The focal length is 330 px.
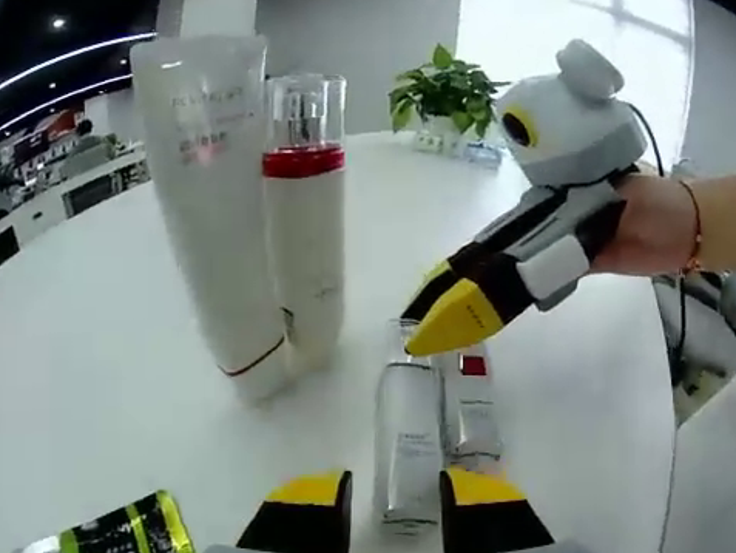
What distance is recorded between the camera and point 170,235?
0.369 ft

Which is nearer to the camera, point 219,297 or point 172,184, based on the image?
point 172,184

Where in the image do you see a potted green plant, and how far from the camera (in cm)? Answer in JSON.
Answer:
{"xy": [449, 85], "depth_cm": 87.6}

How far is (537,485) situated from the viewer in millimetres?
125

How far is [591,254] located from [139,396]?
0.901 ft

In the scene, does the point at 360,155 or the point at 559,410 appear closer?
the point at 559,410

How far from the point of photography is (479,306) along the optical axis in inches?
5.49

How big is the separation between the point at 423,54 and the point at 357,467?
2.628 meters

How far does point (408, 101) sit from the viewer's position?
0.976 meters

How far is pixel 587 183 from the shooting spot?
0.449 feet

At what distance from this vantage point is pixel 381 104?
2374 millimetres

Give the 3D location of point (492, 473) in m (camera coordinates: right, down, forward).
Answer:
(0.063, 0.099, 0.134)

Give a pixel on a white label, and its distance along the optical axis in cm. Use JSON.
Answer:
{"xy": [409, 433], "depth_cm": 12.6}

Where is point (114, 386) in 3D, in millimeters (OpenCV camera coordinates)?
(-185, 70, 173)

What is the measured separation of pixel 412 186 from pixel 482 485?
555mm

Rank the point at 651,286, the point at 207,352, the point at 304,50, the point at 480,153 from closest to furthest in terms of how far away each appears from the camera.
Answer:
1. the point at 207,352
2. the point at 651,286
3. the point at 480,153
4. the point at 304,50

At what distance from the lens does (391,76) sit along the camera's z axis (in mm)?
2232

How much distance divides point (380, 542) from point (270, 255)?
0.142 metres

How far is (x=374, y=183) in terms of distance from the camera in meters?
0.588
